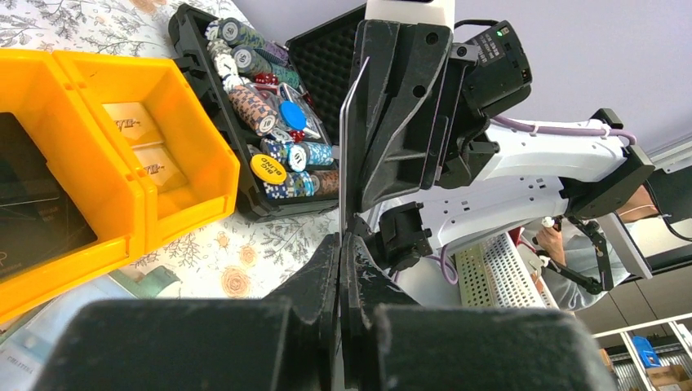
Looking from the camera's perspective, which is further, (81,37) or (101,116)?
(81,37)

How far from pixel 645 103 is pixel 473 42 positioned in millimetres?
609

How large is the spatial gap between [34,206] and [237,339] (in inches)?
14.10

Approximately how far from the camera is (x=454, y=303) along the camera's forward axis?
33.93 inches

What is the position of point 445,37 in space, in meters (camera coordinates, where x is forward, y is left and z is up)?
(0.201, -0.056, 0.094)

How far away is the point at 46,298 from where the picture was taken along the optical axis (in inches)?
9.75

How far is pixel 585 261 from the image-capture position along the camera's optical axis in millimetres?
1382

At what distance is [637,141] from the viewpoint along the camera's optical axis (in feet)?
2.298

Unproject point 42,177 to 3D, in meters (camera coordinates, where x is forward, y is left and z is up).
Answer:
(0.300, 0.265, 0.019)

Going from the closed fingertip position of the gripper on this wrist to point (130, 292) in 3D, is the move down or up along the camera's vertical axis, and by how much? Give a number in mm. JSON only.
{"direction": "down", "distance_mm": 65}

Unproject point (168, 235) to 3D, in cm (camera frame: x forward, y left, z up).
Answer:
(33.3, 17.1, -3.4)

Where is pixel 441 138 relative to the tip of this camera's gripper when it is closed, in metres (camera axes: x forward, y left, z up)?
(0.081, -0.064, 0.058)

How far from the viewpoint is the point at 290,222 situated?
53.7 cm

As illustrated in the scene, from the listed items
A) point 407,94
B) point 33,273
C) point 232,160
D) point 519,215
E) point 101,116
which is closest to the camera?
point 407,94

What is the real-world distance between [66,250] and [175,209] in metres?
0.112

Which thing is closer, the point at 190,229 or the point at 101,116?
the point at 101,116

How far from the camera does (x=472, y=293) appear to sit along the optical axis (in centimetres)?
88.1

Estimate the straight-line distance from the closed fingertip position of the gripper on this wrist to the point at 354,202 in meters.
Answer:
0.029

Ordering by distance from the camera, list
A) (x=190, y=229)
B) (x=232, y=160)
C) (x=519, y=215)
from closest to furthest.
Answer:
1. (x=190, y=229)
2. (x=232, y=160)
3. (x=519, y=215)

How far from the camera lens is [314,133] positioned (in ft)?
1.944

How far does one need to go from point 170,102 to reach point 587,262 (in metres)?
1.562

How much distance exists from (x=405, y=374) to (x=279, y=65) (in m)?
0.642

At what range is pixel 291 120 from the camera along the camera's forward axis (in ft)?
1.725

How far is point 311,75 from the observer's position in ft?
2.191

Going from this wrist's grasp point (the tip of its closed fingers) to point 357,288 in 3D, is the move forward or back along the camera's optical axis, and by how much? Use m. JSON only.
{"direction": "back", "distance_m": 0.063}

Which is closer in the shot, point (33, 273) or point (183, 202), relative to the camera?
point (33, 273)

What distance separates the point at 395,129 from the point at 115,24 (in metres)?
0.462
